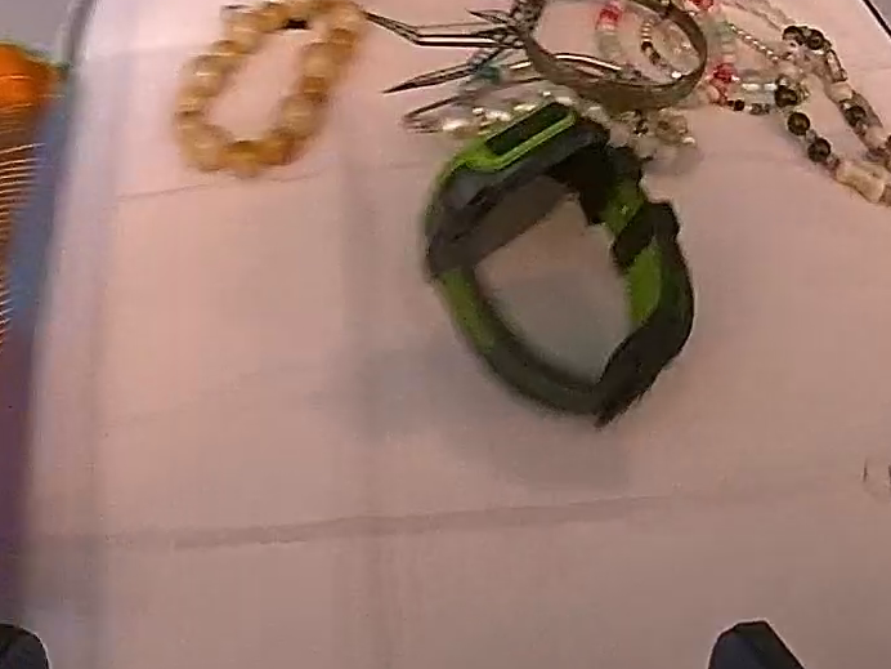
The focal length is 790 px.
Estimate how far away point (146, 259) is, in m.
0.198
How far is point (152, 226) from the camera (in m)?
0.202
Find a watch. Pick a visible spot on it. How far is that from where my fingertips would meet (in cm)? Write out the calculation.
Where the fingertips would meet: pixel (377, 605), depth: about 13.1 cm
Watch: pixel (515, 173), depth: about 16.7 cm
Forward = object depth - fingertip depth = 16.7 - 13.1 = 3.6 cm
Right of the fingertips: about 3.0 cm
Down from the fingertips: about -8.4 cm
Distance = sqrt(forward^2 + right^2 + down^2) = sqrt(3.6^2 + 3.0^2 + (-8.4)^2) = 9.6 cm
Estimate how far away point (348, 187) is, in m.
0.209
